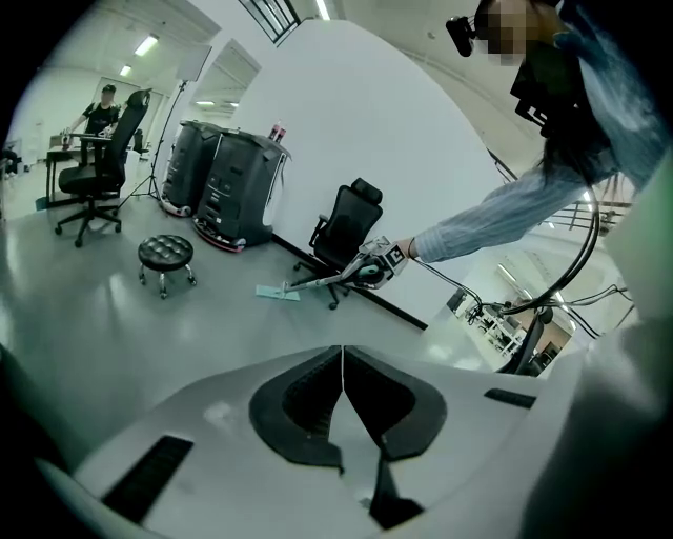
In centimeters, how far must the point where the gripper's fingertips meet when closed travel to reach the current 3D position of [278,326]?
102.0

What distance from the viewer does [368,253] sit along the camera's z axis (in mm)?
444

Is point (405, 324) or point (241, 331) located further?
point (405, 324)

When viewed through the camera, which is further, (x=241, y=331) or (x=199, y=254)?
(x=199, y=254)

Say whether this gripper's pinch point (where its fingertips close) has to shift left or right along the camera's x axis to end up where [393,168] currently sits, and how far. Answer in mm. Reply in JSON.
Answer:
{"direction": "right", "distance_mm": 596}

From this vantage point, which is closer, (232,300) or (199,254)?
(232,300)

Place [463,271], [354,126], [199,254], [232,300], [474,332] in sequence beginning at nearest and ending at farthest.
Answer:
[232,300], [199,254], [354,126], [463,271], [474,332]

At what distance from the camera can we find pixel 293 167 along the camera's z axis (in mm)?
1689

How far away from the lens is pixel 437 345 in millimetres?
1818

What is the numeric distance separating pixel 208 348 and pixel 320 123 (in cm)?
232.2

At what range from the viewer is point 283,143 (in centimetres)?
160.6

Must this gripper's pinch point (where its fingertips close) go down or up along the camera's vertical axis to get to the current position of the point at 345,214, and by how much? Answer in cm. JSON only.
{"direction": "up", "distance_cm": 62.7}

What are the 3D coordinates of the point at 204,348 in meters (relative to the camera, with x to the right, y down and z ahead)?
(-0.663, 0.396, 0.596)

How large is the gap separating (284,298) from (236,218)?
844mm

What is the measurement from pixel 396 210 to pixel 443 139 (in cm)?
103.6

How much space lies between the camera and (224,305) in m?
0.877

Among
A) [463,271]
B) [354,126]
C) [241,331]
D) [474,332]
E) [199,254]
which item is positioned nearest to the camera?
[241,331]

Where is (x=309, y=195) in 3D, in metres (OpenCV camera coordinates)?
(-0.348, -0.874, 1.770)

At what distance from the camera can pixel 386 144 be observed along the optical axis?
57.48 inches

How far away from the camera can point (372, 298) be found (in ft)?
6.588

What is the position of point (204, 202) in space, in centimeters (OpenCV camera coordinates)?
(-130.2, -64.2, 120.3)

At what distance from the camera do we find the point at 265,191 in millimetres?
1393

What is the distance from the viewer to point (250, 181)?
1166mm

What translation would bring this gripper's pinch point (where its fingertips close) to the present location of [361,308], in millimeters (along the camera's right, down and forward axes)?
(238, 393, 1615)

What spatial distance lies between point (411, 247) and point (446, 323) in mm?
3342

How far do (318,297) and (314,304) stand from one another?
135 millimetres

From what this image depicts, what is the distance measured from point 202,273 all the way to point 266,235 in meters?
0.948
